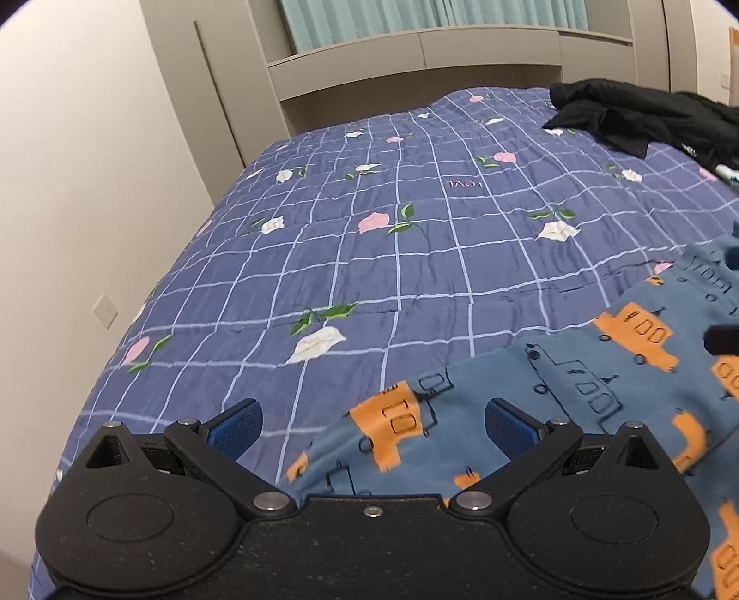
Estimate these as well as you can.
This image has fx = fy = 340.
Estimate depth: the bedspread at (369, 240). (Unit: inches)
15.7
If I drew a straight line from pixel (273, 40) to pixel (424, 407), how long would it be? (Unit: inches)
73.9
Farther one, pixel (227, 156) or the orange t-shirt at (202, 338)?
Orange t-shirt not visible
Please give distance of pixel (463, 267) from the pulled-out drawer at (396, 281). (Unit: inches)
Not in the image
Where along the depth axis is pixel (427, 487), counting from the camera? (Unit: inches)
7.2
